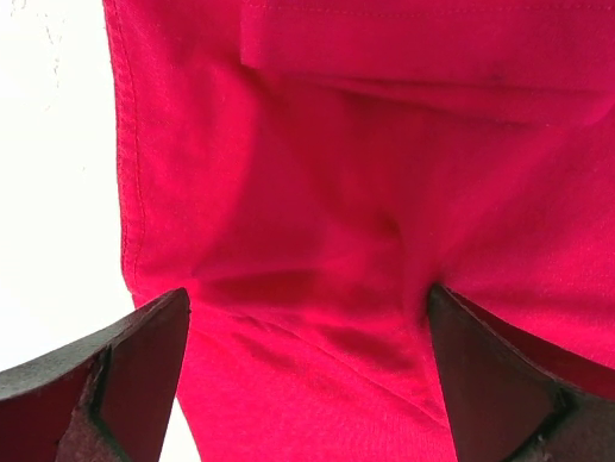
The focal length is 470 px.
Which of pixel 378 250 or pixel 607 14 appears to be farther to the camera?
pixel 378 250

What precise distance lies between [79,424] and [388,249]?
97mm

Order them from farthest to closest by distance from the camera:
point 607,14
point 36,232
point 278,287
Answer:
1. point 36,232
2. point 278,287
3. point 607,14

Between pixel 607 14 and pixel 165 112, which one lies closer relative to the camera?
pixel 607 14

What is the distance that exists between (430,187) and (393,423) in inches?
3.66

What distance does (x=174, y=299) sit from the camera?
0.135 metres

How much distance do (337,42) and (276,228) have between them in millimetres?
58

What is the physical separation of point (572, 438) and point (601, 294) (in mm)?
86

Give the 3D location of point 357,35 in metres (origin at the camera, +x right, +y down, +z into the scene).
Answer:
(0.013, -0.052, 0.124)

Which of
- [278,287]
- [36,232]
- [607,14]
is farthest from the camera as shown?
[36,232]

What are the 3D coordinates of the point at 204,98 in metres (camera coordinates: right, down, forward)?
(-0.031, -0.040, 0.142)

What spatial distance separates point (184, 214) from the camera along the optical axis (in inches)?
6.23

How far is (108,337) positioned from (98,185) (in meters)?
0.084

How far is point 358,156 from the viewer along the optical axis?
13.9 centimetres

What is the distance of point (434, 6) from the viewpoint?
4.58 inches

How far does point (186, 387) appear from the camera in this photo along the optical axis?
0.193m

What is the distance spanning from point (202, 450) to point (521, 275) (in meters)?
0.158

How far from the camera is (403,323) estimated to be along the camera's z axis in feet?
0.500

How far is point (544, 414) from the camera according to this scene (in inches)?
2.94

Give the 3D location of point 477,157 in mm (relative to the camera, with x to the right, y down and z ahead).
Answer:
(47, -20, 129)

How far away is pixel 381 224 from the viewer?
0.143 metres

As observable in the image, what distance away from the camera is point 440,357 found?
136 millimetres

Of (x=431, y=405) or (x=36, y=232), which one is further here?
(x=36, y=232)
